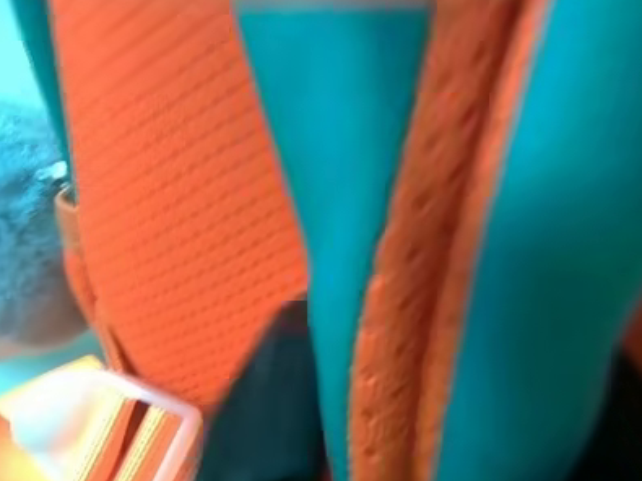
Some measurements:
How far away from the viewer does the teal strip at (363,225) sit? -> About 2.6 inches from the camera.
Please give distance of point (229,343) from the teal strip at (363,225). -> It comes to 2.9 inches.
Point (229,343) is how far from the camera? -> I'd estimate 5.2 inches.
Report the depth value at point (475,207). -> Around 2.4 inches.
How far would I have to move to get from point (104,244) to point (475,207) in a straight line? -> Approximately 3.8 inches.
